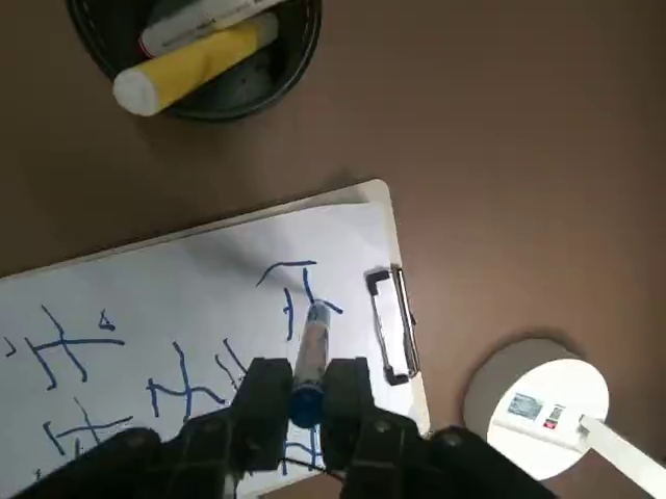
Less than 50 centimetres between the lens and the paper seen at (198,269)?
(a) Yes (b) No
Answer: (a) Yes
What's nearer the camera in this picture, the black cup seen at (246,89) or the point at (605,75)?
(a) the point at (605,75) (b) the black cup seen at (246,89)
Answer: (b) the black cup seen at (246,89)
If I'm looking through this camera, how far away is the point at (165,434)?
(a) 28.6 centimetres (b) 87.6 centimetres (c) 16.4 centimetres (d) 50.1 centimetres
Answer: (a) 28.6 centimetres
